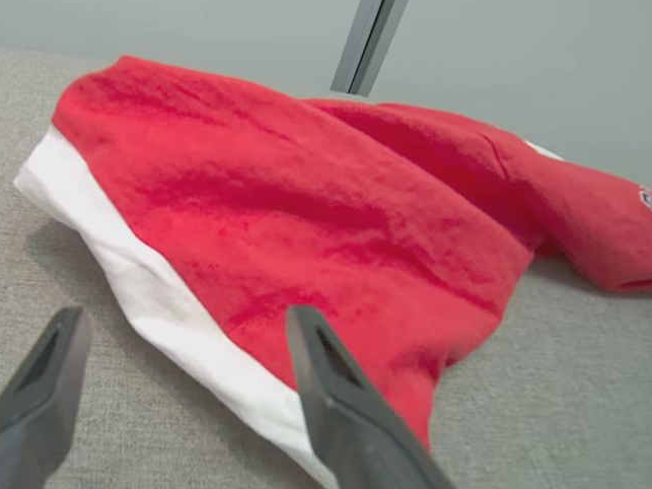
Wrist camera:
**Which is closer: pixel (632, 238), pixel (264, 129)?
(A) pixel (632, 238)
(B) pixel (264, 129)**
B

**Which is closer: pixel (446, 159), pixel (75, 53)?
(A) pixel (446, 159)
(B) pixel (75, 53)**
A

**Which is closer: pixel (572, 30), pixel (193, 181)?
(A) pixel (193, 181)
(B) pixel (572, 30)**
A

